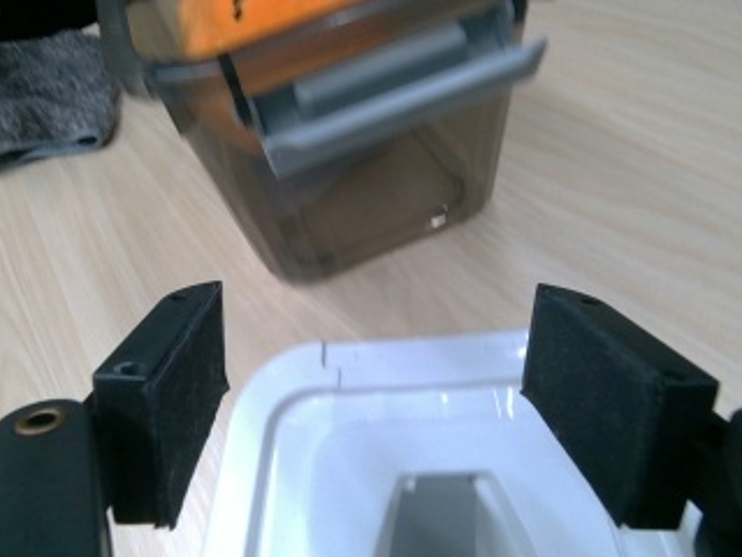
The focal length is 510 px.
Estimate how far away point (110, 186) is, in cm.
34.5
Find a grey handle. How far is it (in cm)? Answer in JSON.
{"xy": [362, 100], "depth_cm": 16.1}
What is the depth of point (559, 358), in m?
0.090
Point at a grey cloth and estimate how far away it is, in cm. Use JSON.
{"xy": [31, 110], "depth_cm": 37.7}
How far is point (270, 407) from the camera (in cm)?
20.2
